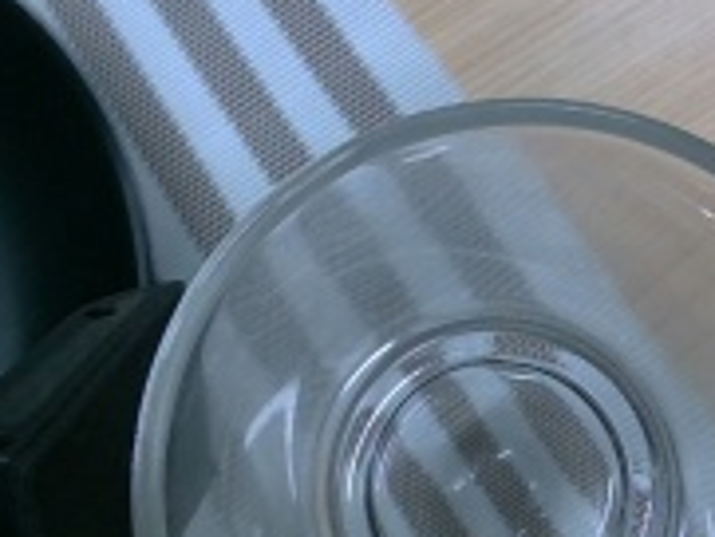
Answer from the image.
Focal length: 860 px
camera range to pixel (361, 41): 211 millimetres
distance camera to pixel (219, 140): 212 millimetres
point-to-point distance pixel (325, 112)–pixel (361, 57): 16 millimetres
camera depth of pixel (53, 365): 83 millimetres
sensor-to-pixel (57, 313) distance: 196 millimetres
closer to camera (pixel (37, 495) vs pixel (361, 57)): Pixel (37, 495)
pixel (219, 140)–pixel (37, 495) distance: 150 millimetres
